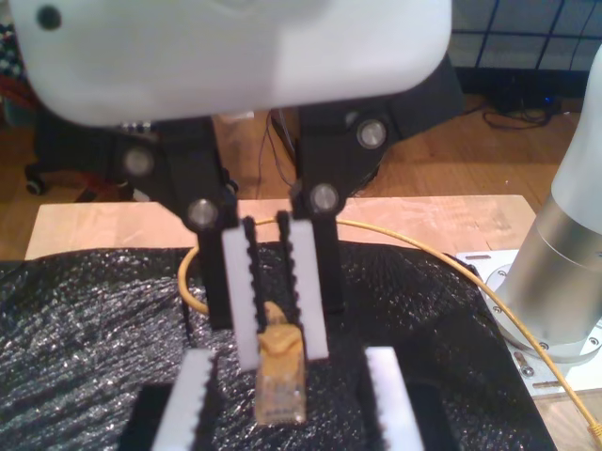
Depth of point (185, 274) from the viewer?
about 50.4 cm
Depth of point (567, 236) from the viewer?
about 50.0 cm
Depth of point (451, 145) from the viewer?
about 224.2 cm
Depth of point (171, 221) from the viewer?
about 66.6 cm
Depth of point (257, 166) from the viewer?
about 198.6 cm
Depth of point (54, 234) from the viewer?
about 63.2 cm
